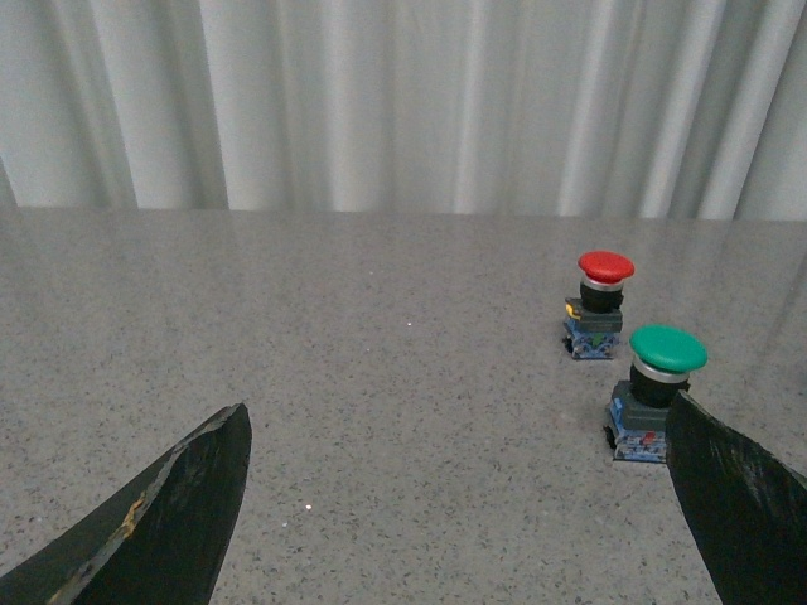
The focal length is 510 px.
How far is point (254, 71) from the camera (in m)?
0.593
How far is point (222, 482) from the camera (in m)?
0.086
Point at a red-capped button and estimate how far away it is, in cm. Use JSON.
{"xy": [607, 267], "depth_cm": 34.6}
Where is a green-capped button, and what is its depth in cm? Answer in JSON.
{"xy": [665, 347], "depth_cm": 26.3}
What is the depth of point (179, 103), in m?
0.627
